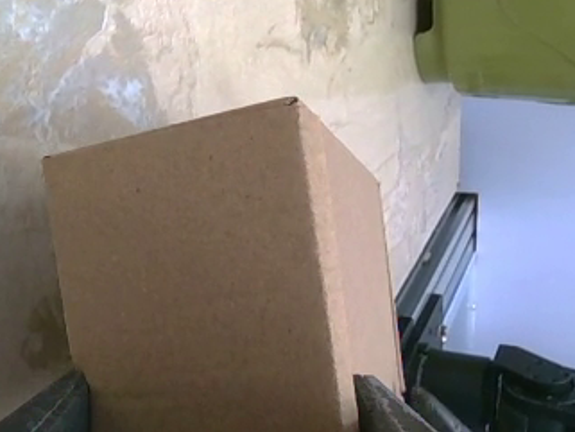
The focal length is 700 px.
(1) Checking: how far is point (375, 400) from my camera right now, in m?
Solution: 0.121
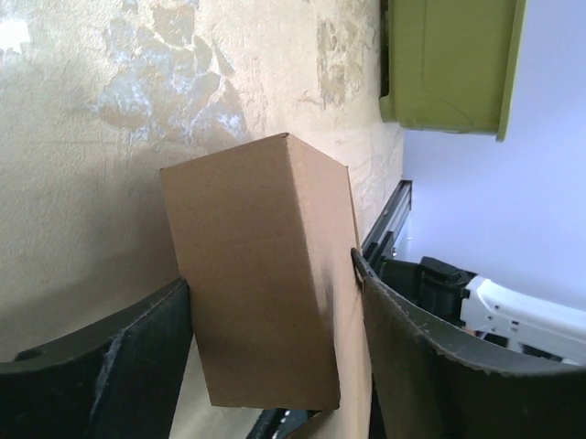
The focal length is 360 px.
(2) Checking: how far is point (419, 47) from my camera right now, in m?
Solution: 0.455
